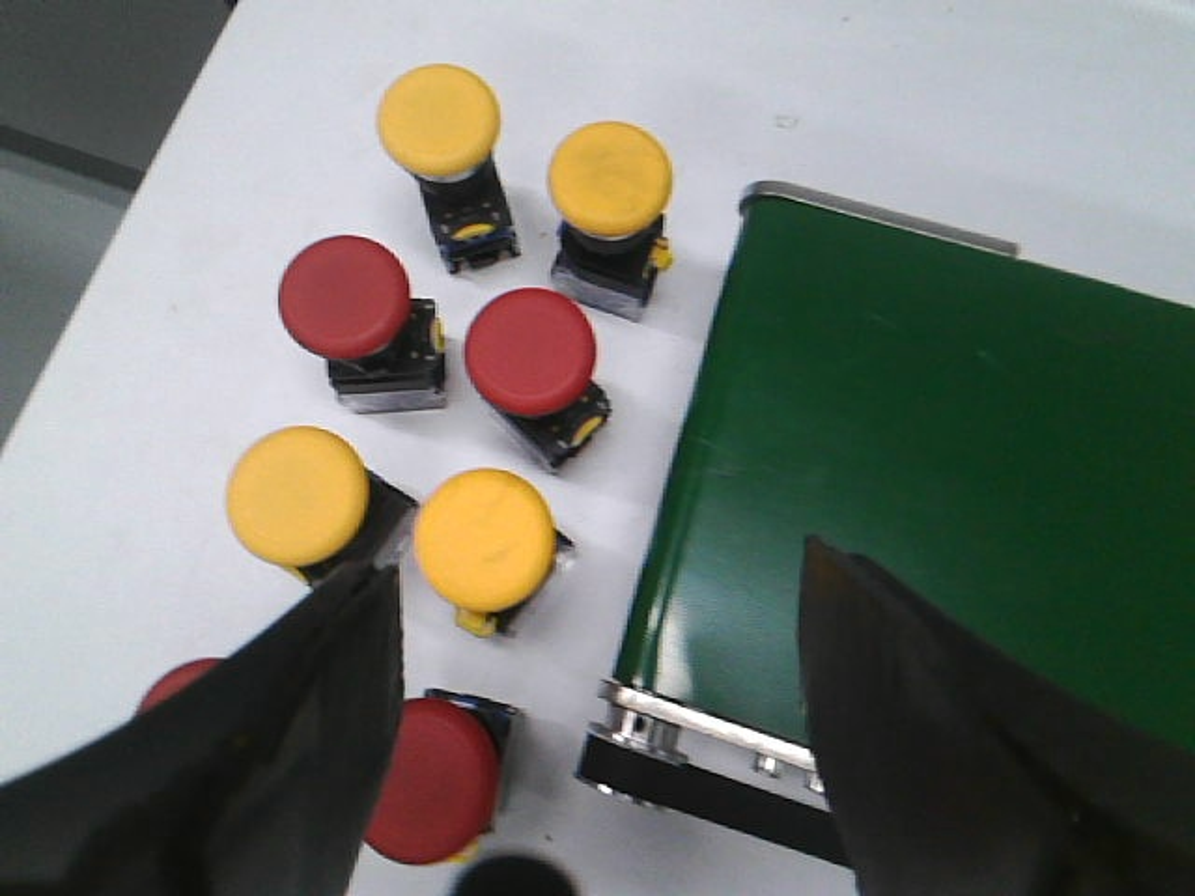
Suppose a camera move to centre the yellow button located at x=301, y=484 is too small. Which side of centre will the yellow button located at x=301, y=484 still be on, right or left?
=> left
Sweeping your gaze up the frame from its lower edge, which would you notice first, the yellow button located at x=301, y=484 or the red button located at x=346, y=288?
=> the yellow button
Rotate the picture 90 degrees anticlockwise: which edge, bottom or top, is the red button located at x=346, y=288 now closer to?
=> bottom
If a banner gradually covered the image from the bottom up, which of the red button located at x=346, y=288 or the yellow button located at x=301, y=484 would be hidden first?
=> the yellow button
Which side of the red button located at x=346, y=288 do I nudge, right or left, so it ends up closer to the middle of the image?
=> left
